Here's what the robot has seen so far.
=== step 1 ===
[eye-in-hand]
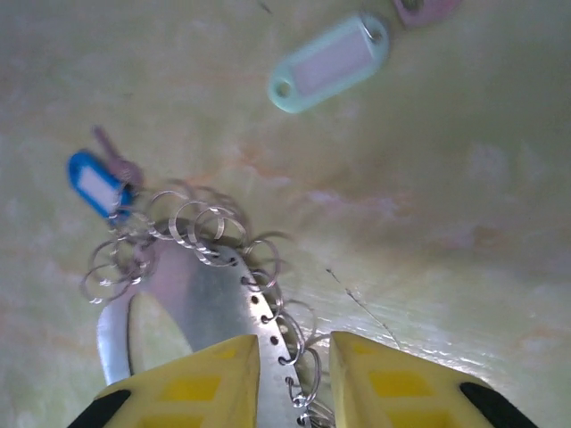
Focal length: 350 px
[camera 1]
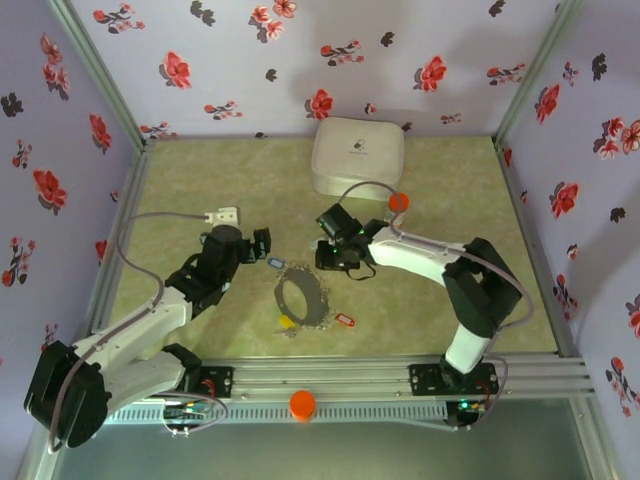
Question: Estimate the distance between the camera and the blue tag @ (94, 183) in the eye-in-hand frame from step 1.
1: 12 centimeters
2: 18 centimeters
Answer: 2: 18 centimeters

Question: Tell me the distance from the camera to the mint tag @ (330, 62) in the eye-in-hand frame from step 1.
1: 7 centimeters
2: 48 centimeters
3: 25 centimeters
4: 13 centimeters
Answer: 4: 13 centimeters

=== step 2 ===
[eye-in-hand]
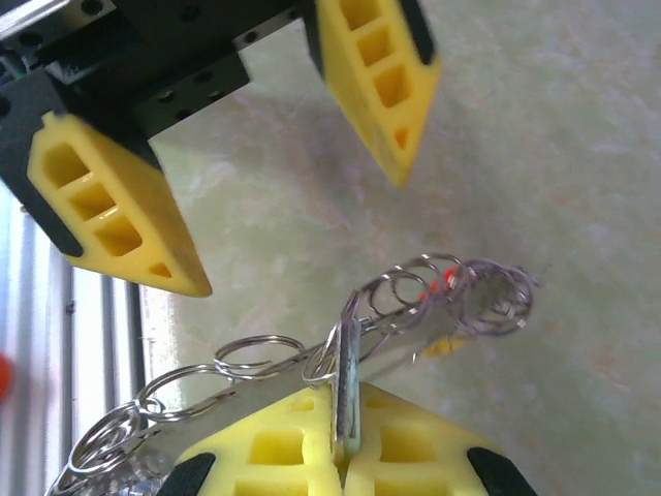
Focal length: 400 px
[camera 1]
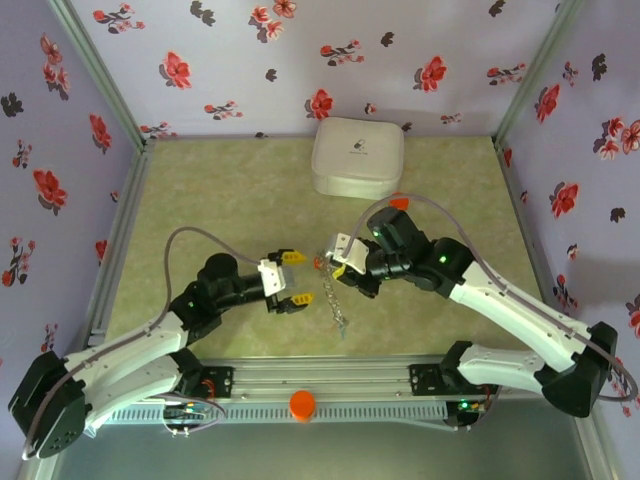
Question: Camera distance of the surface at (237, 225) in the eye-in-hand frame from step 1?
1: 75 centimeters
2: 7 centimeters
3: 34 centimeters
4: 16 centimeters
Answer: 4: 16 centimeters

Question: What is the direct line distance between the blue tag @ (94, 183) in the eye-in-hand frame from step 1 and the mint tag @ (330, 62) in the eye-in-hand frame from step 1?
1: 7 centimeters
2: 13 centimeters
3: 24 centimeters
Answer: 2: 13 centimeters

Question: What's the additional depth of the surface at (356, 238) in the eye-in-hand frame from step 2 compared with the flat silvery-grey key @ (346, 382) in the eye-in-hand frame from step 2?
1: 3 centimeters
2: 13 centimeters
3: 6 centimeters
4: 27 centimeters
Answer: 4: 27 centimeters

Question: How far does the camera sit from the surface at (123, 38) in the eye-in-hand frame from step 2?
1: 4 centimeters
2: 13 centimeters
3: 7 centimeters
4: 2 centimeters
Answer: 2: 13 centimeters

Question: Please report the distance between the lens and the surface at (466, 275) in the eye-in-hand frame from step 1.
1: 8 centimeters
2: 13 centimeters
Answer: 2: 13 centimeters

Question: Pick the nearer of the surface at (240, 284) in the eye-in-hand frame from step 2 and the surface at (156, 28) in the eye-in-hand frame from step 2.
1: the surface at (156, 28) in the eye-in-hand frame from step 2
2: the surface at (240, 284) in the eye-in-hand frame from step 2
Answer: 1: the surface at (156, 28) in the eye-in-hand frame from step 2

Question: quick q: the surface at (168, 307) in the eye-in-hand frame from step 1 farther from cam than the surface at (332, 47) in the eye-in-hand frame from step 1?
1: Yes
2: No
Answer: 1: Yes

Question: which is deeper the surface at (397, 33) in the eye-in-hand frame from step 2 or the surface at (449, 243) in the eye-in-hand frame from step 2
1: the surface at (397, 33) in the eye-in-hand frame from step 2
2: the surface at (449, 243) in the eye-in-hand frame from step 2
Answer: 2: the surface at (449, 243) in the eye-in-hand frame from step 2

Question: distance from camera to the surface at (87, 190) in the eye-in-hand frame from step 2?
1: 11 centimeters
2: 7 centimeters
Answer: 1: 11 centimeters

